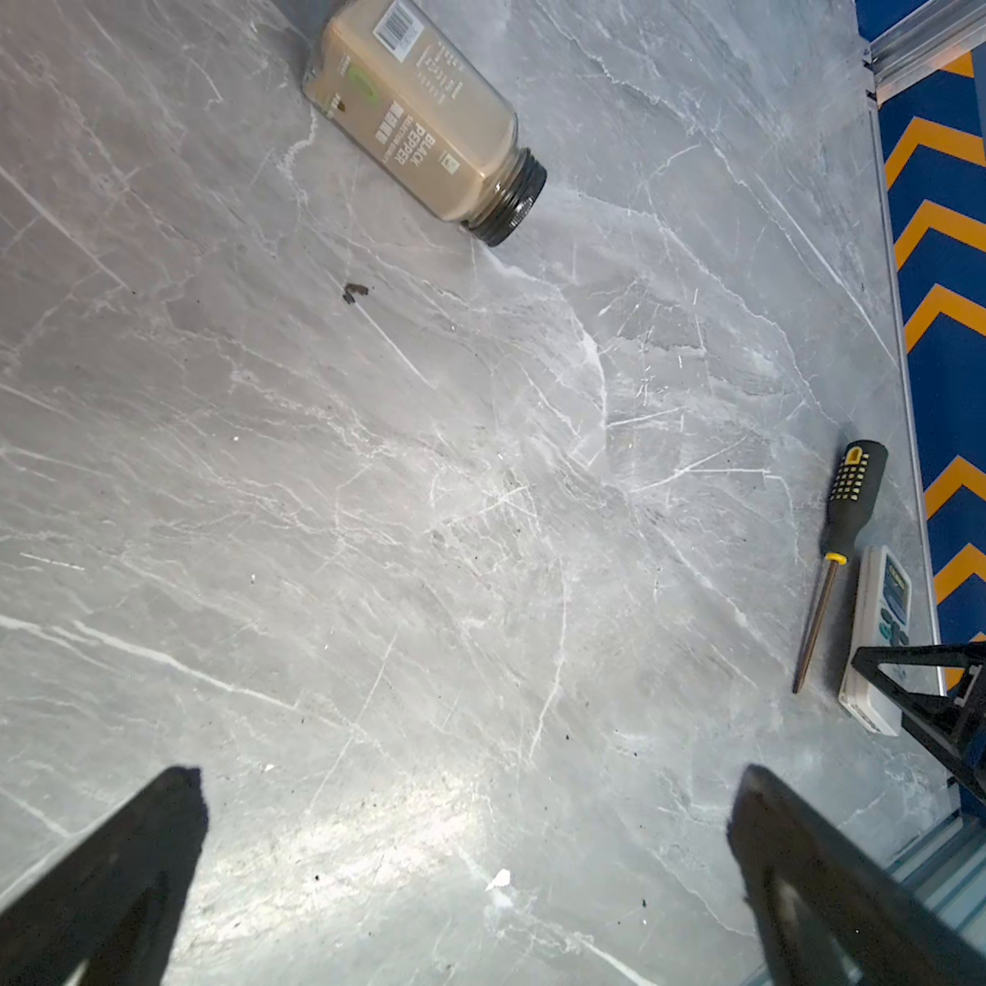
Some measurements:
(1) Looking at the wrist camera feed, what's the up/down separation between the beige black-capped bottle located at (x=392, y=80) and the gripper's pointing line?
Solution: 4.9 inches up
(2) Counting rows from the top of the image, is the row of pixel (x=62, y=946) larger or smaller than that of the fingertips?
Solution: larger
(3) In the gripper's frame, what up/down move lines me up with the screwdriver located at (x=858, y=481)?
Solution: 3.8 inches down
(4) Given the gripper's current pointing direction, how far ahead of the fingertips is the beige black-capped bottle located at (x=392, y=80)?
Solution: 8.0 inches
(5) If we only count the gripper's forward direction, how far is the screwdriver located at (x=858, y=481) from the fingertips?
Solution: 12.0 inches
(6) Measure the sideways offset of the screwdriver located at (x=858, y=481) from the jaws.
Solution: 11.7 inches right
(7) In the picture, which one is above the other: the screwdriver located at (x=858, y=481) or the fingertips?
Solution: the screwdriver located at (x=858, y=481)
